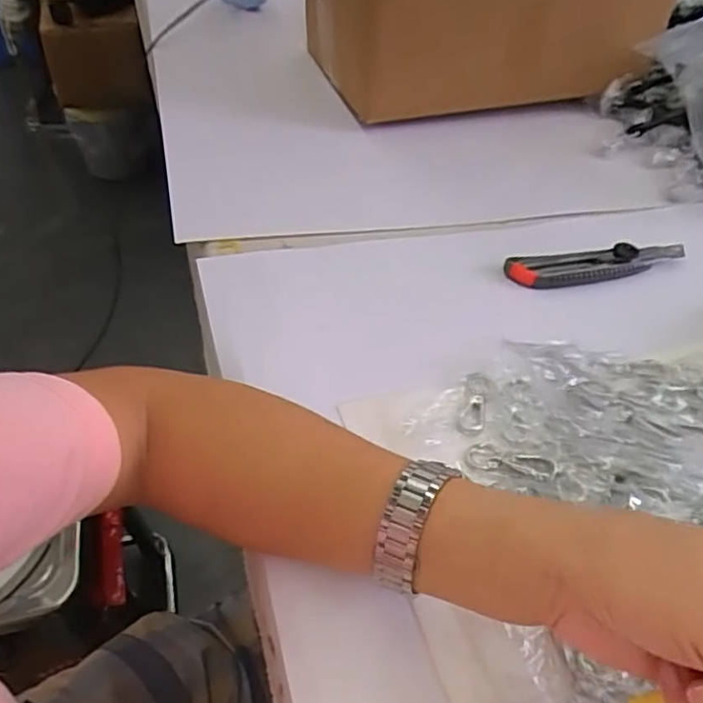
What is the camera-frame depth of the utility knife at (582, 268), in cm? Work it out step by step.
Edge pixels: (506, 276), (684, 252)
Actual span across the view ≈ 16.2 cm
Apparent span = √((684 − 506)² + (276 − 252)²) = 180 px
Focal length ≈ 620 px
Depth = focal length × actual span ÷ apparent span = 620 × 16.2 ÷ 180 = 55.8 cm
